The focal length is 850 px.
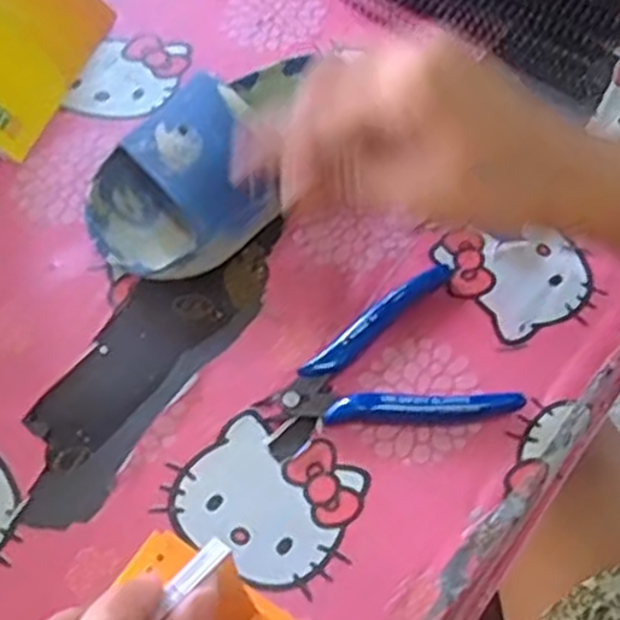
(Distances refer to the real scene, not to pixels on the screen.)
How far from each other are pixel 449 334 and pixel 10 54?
0.298m

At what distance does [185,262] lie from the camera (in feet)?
1.441

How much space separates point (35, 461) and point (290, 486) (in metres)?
0.117

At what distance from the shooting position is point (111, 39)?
55.6cm

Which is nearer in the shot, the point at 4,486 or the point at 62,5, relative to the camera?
the point at 4,486

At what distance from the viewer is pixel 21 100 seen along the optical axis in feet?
1.680

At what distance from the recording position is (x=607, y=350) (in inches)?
16.53

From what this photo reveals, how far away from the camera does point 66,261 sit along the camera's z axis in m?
0.462

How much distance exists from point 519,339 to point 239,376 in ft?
0.464

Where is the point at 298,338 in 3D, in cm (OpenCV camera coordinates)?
(-0.5, 1.5, 42.9)

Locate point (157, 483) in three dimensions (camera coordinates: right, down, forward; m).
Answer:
(-0.069, 0.079, 0.391)

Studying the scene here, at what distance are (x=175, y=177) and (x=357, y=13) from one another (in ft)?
0.656

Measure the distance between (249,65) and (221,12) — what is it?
0.049m

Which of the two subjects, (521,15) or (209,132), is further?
(521,15)

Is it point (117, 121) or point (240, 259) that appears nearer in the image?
point (240, 259)

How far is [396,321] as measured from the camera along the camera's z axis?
432 mm

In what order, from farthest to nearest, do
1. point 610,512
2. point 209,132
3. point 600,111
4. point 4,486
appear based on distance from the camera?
point 610,512
point 600,111
point 209,132
point 4,486

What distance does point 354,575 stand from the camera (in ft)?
1.192

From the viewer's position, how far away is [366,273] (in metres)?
0.447

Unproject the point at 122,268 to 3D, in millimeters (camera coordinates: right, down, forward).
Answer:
(-94, -20, 443)

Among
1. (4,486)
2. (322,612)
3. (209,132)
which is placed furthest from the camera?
(209,132)

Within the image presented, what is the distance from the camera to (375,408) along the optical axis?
0.397 meters

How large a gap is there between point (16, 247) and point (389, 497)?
24.0cm
